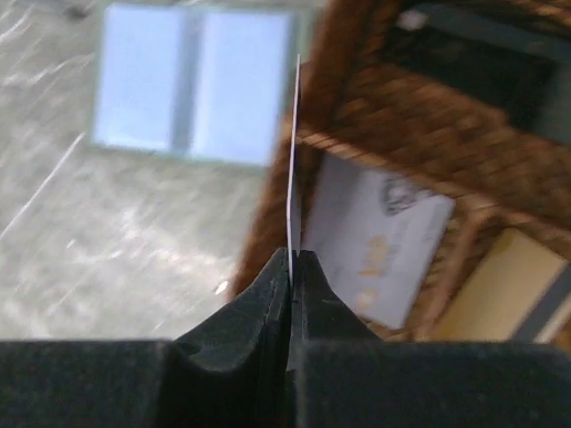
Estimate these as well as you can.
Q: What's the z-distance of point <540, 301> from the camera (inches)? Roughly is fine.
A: Point <540, 301> sits about 10 inches away.
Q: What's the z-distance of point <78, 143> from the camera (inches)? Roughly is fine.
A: Point <78, 143> sits about 14 inches away.
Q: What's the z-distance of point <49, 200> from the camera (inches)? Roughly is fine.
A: Point <49, 200> sits about 15 inches away.
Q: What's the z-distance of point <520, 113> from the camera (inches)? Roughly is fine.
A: Point <520, 113> sits about 10 inches away.
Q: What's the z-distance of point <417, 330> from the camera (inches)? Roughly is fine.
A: Point <417, 330> sits about 11 inches away.
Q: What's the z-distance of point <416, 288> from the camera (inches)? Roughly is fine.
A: Point <416, 288> sits about 11 inches away.
